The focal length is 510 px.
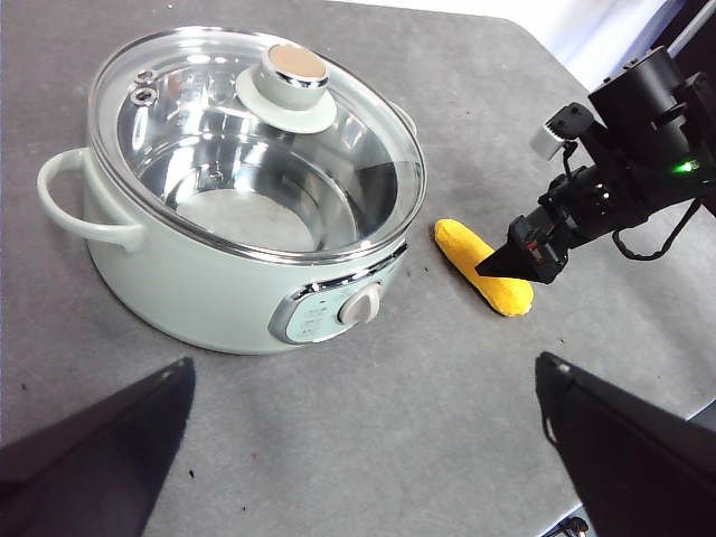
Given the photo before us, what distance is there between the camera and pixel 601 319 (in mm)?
590

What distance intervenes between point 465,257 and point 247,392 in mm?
268

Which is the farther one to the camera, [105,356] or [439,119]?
[439,119]

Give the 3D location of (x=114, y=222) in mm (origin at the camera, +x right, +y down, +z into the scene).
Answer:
(-150, -28, 304)

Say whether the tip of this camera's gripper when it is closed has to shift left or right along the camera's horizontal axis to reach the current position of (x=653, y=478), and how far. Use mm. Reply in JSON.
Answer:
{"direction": "right", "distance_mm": 50}

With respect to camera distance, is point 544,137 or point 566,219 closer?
point 544,137

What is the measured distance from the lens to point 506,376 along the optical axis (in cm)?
48.9

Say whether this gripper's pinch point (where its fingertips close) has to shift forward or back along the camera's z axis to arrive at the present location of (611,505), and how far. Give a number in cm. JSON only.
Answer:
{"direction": "back", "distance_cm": 3.1}

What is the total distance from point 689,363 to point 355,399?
16.93 inches

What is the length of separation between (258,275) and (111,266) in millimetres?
113

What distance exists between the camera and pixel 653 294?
2.156ft

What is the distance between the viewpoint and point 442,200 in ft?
2.035

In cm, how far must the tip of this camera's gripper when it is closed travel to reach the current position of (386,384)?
31.2

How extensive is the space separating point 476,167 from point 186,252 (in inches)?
19.11

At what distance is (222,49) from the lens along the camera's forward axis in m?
0.404

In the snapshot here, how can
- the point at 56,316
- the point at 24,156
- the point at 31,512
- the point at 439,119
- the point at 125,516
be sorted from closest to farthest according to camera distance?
the point at 31,512 < the point at 125,516 < the point at 56,316 < the point at 24,156 < the point at 439,119

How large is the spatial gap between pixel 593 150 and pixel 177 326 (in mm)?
347

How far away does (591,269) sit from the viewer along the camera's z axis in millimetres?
643

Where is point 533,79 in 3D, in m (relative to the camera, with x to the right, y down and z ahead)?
(0.302, -0.344, 0.927)

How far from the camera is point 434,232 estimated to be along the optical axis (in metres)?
0.568

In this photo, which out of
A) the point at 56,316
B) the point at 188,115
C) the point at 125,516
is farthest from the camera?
the point at 188,115

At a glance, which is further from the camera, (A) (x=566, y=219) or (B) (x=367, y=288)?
(A) (x=566, y=219)

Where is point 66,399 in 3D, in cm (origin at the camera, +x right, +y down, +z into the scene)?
(-20.0, 8.7, 34.0)

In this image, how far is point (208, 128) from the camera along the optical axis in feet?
1.415

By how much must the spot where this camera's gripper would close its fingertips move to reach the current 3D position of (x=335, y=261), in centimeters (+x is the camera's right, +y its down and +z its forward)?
(-2.0, -3.2, 18.7)

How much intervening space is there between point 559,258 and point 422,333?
14.5 cm

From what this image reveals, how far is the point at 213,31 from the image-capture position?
15.73 inches
